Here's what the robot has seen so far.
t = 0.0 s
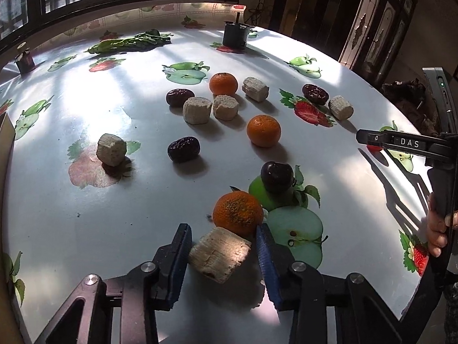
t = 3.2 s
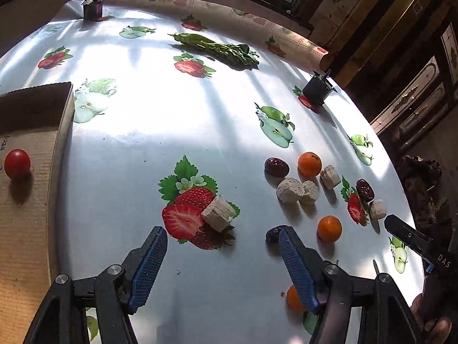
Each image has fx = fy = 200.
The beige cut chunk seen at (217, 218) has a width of 2.4 centimeters.
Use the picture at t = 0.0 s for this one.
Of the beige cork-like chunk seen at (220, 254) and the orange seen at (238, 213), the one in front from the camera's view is the beige cork-like chunk.
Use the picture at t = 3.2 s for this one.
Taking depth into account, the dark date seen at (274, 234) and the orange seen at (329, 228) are 7.9 centimeters apart.
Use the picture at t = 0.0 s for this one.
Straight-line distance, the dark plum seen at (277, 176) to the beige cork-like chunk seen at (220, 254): 7.5 centimeters.
